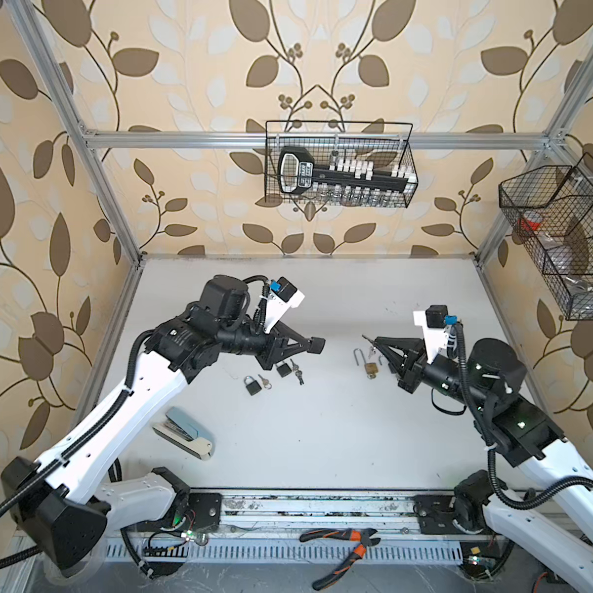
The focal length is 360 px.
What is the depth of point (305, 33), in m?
0.772
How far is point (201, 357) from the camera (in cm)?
50.0
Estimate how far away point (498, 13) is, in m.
0.748
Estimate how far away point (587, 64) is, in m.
0.799
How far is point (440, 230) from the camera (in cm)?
118.5
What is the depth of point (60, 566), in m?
0.404
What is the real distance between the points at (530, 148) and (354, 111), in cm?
48.1
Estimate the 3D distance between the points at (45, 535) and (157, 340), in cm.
23.4
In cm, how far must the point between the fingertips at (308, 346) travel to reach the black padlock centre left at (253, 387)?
32.5
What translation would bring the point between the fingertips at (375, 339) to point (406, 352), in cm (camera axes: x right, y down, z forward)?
3.9, 1.5, -5.4
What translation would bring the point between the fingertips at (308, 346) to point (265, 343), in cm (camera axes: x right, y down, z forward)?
-7.5, -1.4, -7.0
